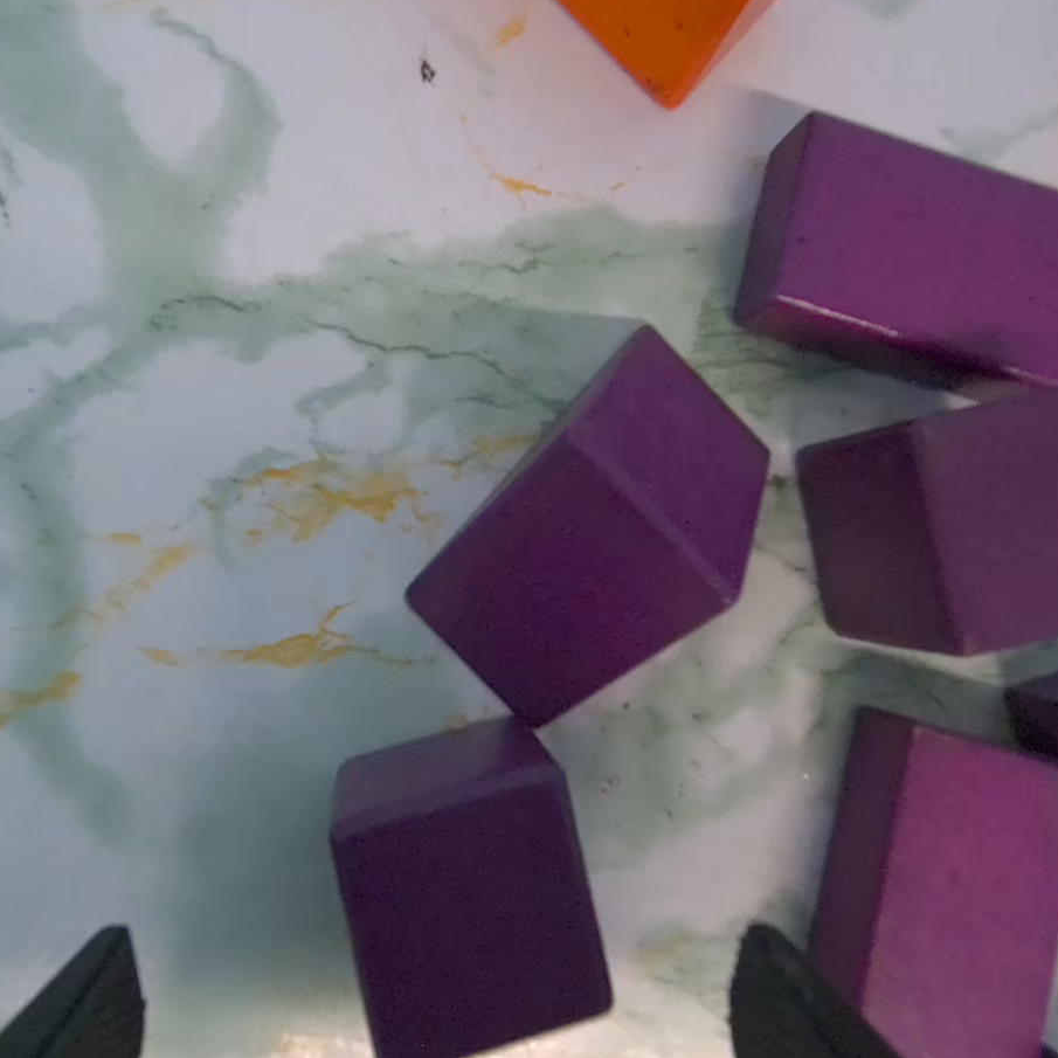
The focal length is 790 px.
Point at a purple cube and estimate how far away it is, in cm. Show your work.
Location: (477, 875)
Opposite edges: (347, 921), (586, 868)
Span in the image = sqrt((586 - 347)**2 + (921 - 868)**2) = 245 px
True span ~ 3.0 cm
Depth = focal length * true span / span in the image = 790 * 3.0 / 245 = 9.7 cm
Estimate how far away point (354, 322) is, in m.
0.126
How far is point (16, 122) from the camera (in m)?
0.123
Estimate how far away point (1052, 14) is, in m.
0.137
